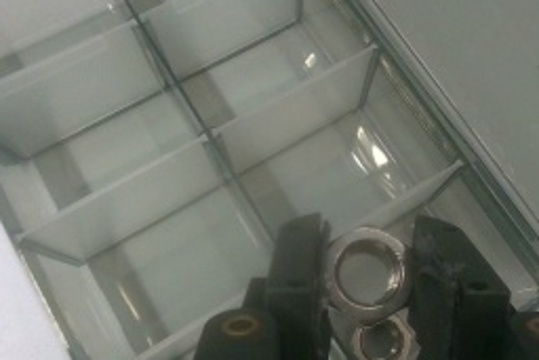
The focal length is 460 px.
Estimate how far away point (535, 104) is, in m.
0.194
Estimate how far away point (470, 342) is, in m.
0.075
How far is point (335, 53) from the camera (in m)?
0.193
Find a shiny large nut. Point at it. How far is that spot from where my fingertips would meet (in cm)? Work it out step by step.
Where the fingertips would meet: pixel (357, 260), depth ≈ 11.2 cm
Shiny large nut: pixel (367, 241), depth ≈ 9.2 cm
Ahead = object depth - fingertip depth = 9.2 - 11.2 = -2.0 cm
Right of the fingertips ≈ 0.0 cm
Down from the fingertips ≈ -0.5 cm
Total distance = √(ahead² + right² + down²) = √((-2.0)² + 0.0² + (-0.5)²) = 2.1 cm
